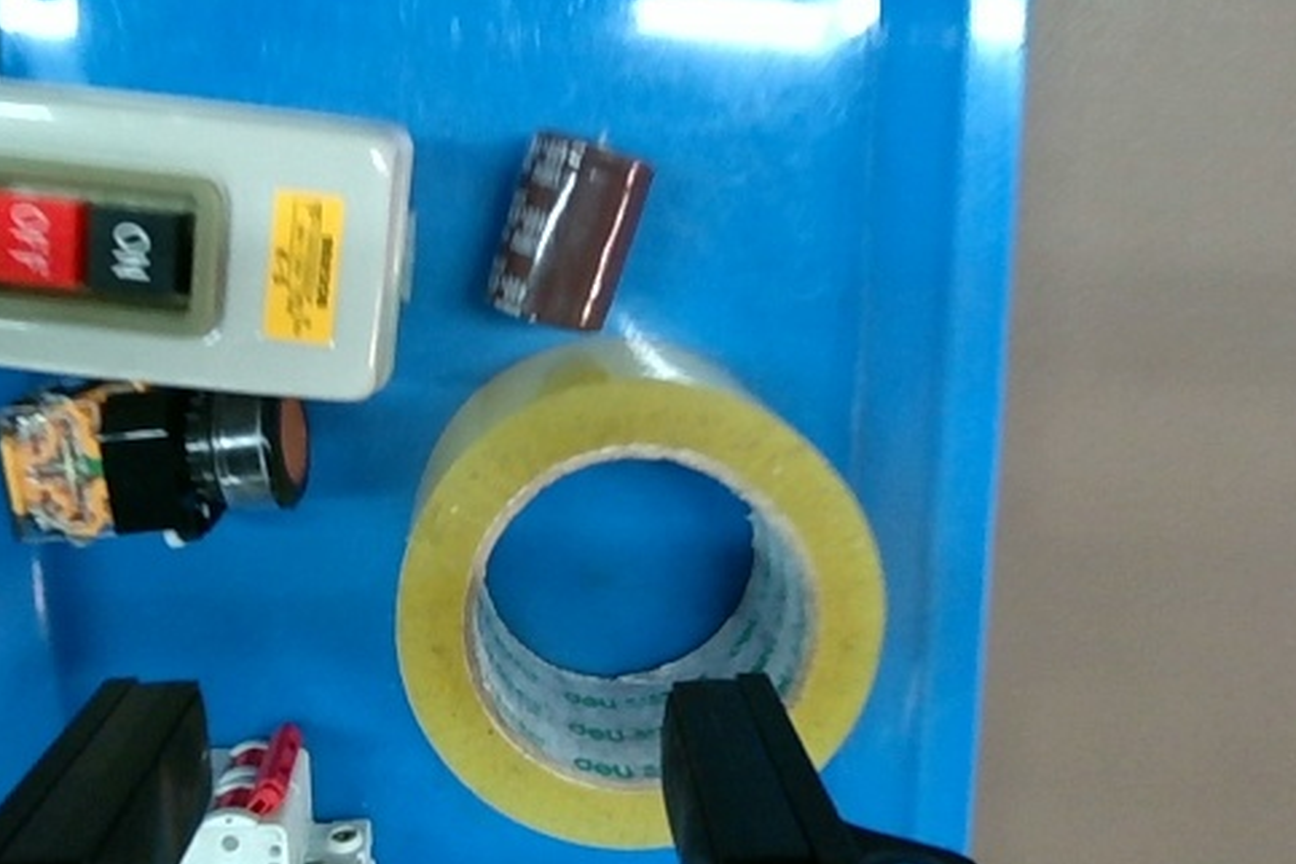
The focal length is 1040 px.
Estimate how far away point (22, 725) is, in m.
0.267
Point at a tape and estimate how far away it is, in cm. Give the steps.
Pixel: (556, 744)
Endpoints: (409, 696), (837, 479)
Size in pixels = √((837 − 409)² + (696 − 479)²) = 480 px
Actual size ≈ 10.7 cm
Distance = focal length × actual size / size in pixels = 1040 × 10.7 / 480 = 23.2 cm
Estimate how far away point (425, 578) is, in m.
0.228
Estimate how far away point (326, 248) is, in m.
0.210
